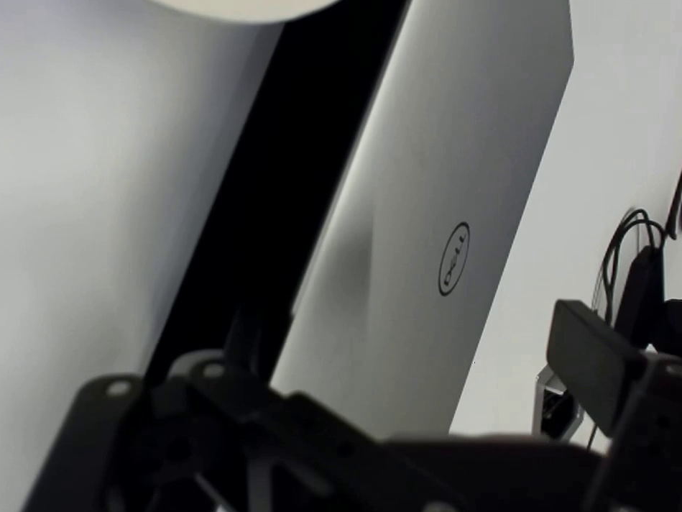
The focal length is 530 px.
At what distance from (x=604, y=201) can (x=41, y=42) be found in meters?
0.59

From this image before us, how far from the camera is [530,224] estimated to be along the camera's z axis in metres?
0.45

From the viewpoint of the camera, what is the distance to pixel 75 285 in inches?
5.92

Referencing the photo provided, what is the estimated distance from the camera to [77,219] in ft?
0.48

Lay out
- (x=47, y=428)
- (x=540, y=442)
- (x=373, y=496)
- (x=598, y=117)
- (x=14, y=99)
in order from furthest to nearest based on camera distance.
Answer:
(x=598, y=117), (x=47, y=428), (x=14, y=99), (x=540, y=442), (x=373, y=496)

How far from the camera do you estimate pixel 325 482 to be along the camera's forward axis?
79 millimetres

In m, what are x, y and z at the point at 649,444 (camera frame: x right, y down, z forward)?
(0.050, 0.031, 0.089)

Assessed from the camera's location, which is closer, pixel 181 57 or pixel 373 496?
pixel 373 496

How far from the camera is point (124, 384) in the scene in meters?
0.10

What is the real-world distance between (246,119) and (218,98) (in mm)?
13

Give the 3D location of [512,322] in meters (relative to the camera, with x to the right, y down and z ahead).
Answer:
(0.149, 0.058, 0.473)

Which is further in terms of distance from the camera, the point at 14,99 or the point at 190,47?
the point at 190,47

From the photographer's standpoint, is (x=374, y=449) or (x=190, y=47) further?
(x=190, y=47)

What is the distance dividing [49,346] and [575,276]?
1.766 feet

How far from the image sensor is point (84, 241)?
149 millimetres

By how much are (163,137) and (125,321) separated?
0.06 m

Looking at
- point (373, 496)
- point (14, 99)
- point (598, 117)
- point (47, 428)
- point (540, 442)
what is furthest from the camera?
point (598, 117)

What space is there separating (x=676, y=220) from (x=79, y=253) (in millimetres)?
974

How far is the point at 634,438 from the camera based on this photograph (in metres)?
0.09

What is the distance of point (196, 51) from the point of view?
0.538ft

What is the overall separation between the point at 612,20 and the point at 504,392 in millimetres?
343

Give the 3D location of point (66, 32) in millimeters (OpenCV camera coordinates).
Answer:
(-72, -59, 134)

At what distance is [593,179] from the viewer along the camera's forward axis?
1.798 feet
